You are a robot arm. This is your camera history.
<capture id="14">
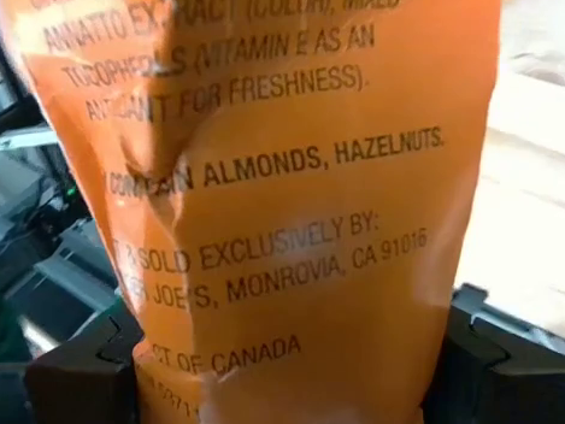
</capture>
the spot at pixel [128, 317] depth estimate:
71 millimetres
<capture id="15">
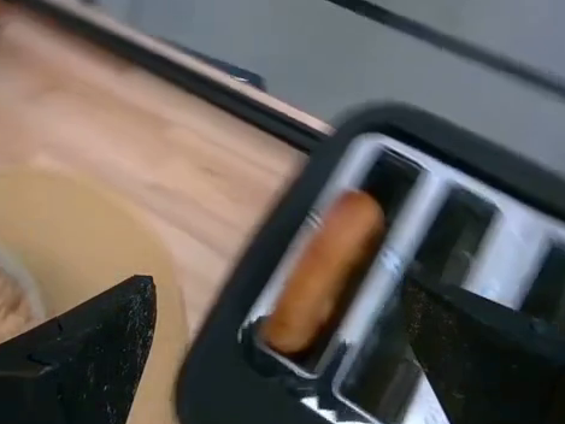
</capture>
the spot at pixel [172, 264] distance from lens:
365 millimetres
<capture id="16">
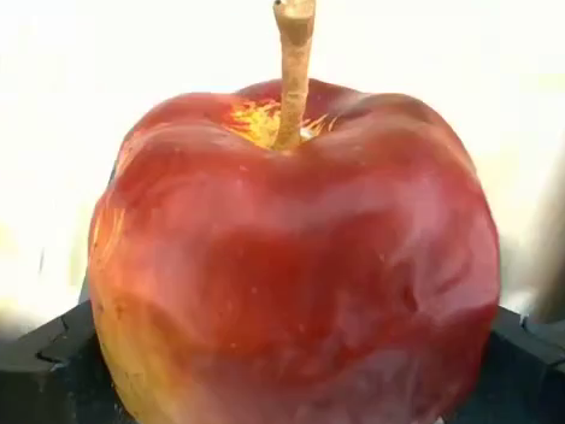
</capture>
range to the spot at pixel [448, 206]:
69 millimetres
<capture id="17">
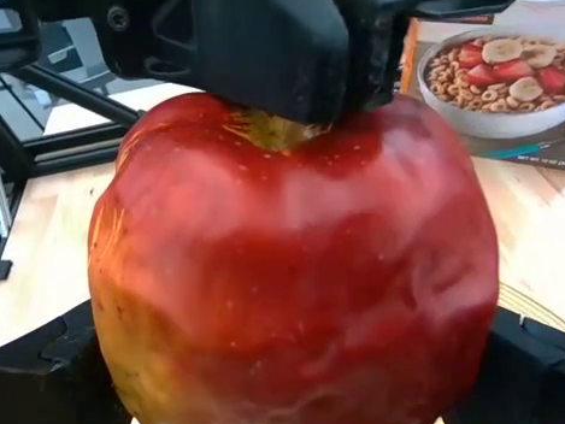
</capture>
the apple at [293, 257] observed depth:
59 millimetres
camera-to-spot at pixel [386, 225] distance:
62 millimetres
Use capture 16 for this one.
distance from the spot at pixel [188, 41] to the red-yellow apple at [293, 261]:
203 millimetres
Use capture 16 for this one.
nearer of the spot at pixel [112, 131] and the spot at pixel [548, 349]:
the spot at pixel [548, 349]
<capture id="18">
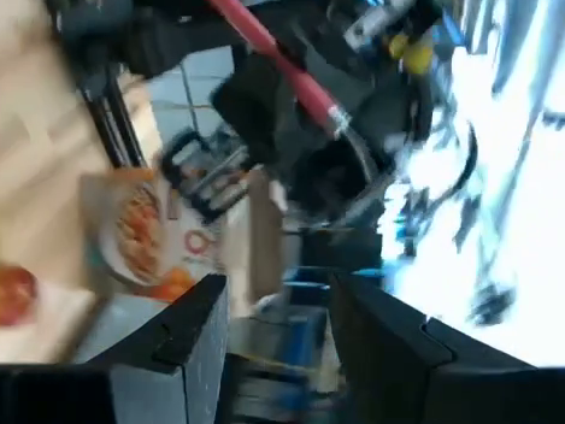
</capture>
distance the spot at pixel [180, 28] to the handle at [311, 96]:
454 millimetres
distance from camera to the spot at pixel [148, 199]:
584 millimetres
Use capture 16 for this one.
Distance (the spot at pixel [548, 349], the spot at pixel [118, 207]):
76 millimetres
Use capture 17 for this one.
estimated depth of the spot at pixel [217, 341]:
59 millimetres
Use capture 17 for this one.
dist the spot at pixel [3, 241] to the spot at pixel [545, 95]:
647 millimetres
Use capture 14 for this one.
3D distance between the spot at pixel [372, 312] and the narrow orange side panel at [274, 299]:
17 millimetres
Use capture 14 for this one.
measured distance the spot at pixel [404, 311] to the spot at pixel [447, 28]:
43 millimetres
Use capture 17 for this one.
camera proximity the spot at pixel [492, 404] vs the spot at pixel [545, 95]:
the spot at pixel [492, 404]
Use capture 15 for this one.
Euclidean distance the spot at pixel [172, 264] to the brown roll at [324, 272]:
216 millimetres
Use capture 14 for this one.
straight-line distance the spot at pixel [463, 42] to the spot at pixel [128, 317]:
72 millimetres
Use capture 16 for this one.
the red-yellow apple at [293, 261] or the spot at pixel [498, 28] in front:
the red-yellow apple at [293, 261]
